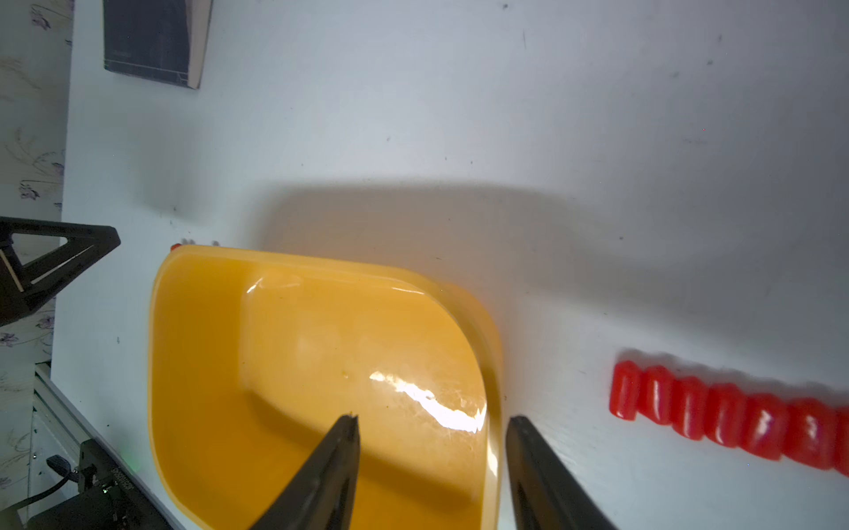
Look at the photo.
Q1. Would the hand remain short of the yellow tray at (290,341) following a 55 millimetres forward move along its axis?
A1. Yes

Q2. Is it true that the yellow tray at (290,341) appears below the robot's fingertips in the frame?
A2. No

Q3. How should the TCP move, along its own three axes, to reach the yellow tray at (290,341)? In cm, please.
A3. 11.0 centimetres to the left; 7.0 centimetres down; 12.3 centimetres forward

